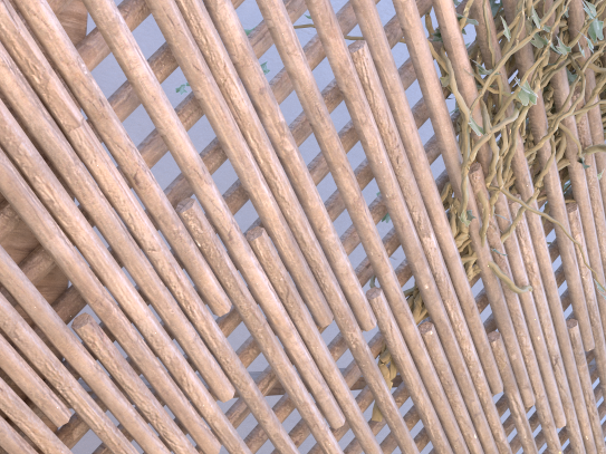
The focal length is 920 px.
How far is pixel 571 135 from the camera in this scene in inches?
81.0

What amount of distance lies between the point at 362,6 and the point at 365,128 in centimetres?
18

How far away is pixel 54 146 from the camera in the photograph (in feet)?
4.24

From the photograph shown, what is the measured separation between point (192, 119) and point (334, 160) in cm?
26

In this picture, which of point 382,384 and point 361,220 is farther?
point 382,384

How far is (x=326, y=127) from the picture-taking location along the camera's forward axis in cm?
161

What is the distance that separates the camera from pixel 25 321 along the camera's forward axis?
1.30 meters

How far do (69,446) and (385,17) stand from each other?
240cm

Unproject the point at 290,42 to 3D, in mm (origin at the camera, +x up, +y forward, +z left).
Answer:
(253, 1532, 19)

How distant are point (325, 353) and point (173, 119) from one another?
1.69 feet

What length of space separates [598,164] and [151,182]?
3.84 ft

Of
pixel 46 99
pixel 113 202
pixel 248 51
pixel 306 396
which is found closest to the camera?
pixel 46 99

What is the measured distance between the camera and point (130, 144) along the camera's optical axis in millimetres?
1372

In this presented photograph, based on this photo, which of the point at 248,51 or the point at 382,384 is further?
the point at 382,384

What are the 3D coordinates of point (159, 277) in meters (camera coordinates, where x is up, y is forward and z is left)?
(-0.08, 1.44, 0.22)

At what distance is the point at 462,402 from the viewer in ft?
6.67

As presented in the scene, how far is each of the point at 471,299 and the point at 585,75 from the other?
49 cm

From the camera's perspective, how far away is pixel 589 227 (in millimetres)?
2210

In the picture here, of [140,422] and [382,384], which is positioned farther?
[382,384]

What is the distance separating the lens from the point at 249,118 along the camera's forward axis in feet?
4.93

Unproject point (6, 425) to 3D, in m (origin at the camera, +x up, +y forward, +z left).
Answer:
(-0.27, 1.30, 0.43)

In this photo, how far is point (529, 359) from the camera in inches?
85.5

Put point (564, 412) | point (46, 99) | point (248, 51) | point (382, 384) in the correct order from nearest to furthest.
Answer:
point (46, 99) → point (248, 51) → point (382, 384) → point (564, 412)
